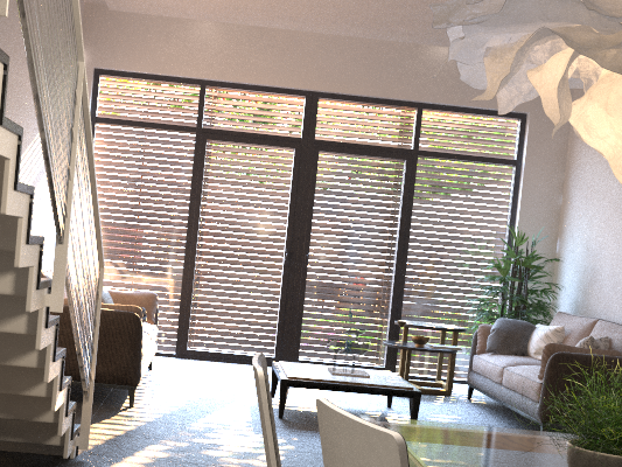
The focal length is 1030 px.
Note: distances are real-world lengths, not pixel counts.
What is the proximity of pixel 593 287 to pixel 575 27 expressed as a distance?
790 cm

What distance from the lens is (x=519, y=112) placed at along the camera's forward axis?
36.4ft

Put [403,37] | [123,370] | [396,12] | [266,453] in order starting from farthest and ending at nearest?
[403,37]
[396,12]
[123,370]
[266,453]

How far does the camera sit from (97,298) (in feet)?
17.9

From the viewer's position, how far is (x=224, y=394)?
8.46 m

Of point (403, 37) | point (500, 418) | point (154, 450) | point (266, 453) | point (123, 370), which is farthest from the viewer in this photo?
point (403, 37)

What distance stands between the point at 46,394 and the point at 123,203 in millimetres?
6283

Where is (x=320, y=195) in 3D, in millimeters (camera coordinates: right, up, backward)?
(95, 396, -10976)

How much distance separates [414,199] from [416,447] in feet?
27.3

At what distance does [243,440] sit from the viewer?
6.48 meters

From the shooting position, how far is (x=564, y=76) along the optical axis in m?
2.32

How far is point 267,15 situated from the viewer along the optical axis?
9.91 metres

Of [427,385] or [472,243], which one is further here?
[472,243]

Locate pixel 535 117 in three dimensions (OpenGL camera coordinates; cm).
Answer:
(234, 121, -1103)

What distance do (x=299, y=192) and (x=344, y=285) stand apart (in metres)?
1.10

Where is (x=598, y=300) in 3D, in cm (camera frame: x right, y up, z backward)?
(266, -63, -972)

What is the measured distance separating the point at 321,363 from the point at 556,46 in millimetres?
8400

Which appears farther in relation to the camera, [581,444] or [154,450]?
[154,450]

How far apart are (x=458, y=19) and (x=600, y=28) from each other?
30 cm

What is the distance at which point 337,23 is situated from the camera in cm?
1000

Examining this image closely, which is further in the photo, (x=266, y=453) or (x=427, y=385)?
(x=427, y=385)

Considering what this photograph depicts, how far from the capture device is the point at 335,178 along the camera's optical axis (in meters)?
11.0

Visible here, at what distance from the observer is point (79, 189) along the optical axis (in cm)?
438
